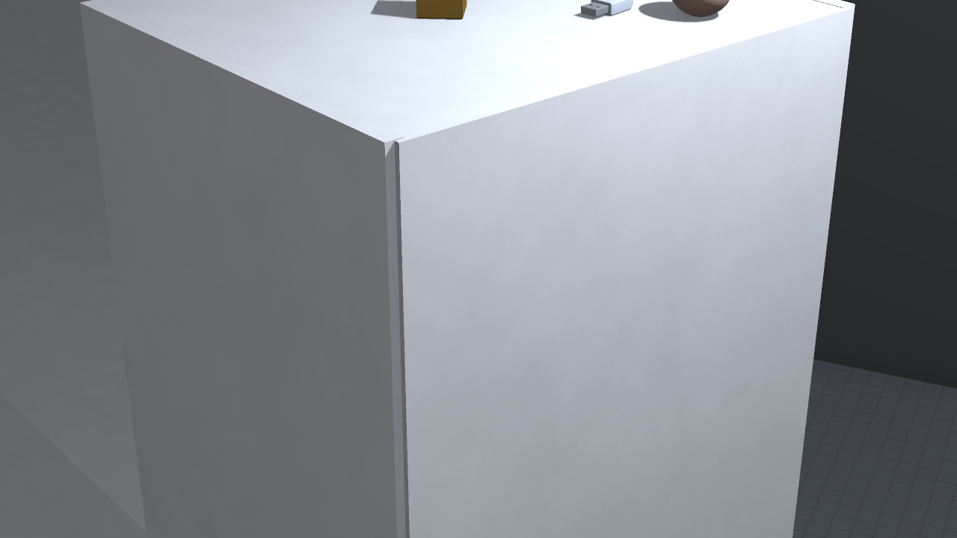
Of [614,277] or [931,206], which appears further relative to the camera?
[931,206]

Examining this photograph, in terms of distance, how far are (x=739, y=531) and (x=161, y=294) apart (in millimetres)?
432

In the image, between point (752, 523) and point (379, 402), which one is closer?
point (379, 402)

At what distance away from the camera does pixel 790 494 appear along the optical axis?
3.427ft

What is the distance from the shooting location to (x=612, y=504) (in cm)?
90.2

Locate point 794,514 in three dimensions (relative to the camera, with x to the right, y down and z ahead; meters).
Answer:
(0.232, 0.180, 1.058)

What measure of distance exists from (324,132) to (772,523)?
1.639 feet

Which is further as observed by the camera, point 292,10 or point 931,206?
point 931,206

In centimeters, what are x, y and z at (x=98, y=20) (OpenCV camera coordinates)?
(-23.4, -15.3, 88.7)

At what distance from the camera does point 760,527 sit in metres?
1.033

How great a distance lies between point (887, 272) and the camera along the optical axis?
1.445 metres

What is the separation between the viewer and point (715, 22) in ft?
2.827

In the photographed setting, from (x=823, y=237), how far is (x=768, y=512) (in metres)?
0.211

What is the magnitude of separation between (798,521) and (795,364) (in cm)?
32.4

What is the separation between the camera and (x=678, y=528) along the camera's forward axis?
0.962 metres

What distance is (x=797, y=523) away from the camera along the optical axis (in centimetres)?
126.1

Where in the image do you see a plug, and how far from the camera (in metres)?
(606, 7), 0.871 metres

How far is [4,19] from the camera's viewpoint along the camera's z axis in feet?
17.479
